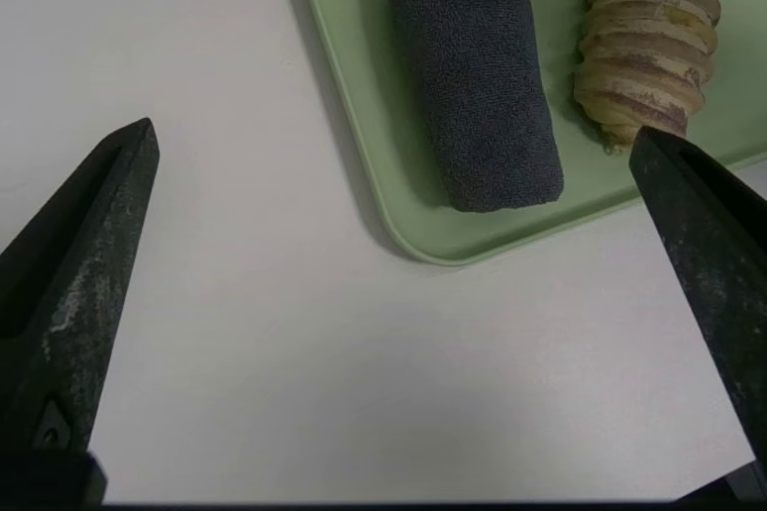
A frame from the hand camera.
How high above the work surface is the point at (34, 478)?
~227 mm
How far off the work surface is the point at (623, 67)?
~38 mm
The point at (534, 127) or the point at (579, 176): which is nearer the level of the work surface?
The point at (579, 176)
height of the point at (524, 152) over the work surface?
~47 mm
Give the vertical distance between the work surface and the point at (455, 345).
~0 mm
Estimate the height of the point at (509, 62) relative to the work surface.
~50 mm
